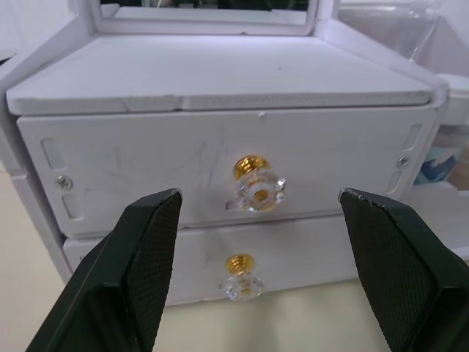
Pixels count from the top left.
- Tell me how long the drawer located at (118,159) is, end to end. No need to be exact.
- 149 millimetres
